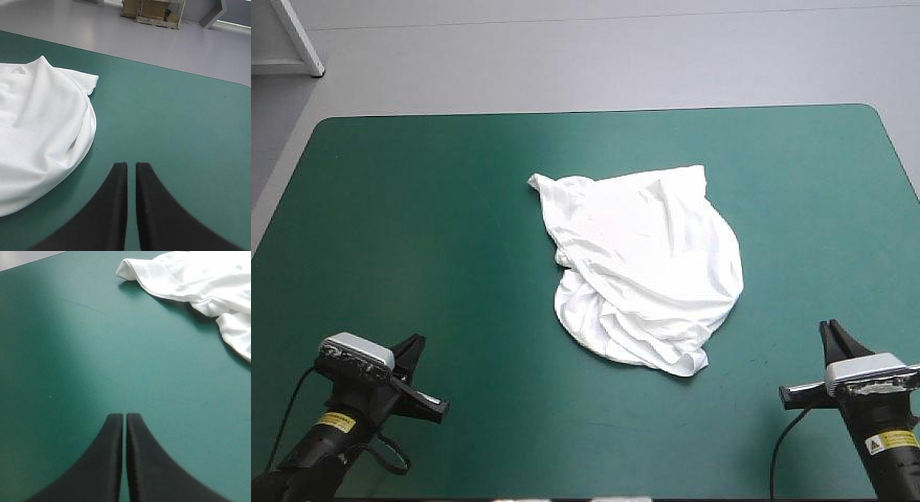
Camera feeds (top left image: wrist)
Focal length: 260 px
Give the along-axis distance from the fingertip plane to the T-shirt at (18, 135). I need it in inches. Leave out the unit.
8.6

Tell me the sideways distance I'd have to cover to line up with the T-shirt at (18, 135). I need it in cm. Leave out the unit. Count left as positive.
15.0

